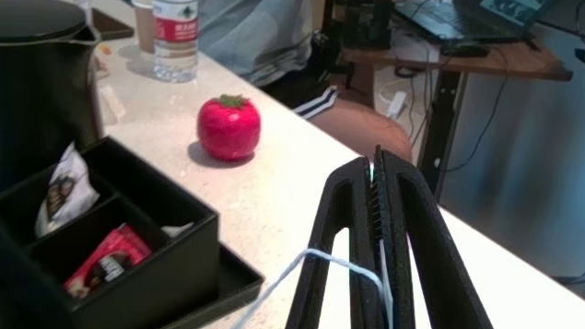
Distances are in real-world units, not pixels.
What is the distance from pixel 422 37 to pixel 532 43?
0.268 m

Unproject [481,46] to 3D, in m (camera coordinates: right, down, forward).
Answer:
(0.421, -0.263, 1.317)

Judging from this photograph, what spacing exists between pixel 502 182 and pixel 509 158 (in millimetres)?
84

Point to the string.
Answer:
[350, 265]

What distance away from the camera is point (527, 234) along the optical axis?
5.838 ft

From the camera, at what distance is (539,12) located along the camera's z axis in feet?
4.557

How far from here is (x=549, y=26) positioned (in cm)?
141.0

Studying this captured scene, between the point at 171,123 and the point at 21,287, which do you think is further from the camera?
the point at 171,123

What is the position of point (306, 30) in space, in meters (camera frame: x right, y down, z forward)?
(0.035, -0.321, 1.450)

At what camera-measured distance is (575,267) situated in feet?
5.455

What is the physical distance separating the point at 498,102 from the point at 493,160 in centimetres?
18.6

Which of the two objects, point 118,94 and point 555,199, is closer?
point 118,94

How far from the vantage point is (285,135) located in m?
0.777

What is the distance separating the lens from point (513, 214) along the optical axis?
5.909ft

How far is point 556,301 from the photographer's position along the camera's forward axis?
1.697ft

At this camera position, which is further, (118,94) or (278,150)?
(118,94)

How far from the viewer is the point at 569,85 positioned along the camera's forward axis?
156.2 cm

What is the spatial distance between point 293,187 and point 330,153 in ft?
0.315
